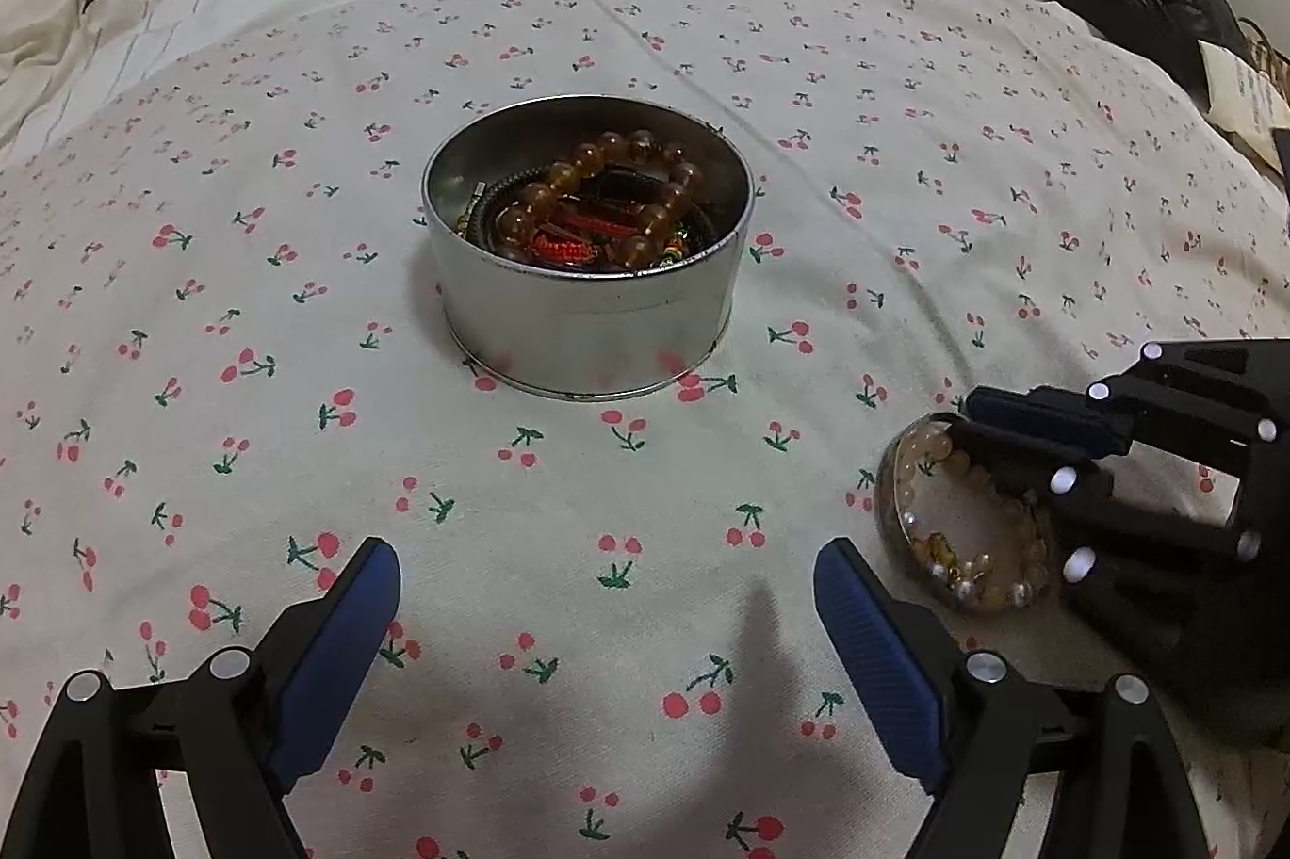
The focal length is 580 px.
Can you estimate how wide the round tin at x=547, y=331 actually is (centimetres)?

8.1 cm

From this vantage point, how far off is the round tin at x=547, y=331 (centimetres)?

14.8 cm

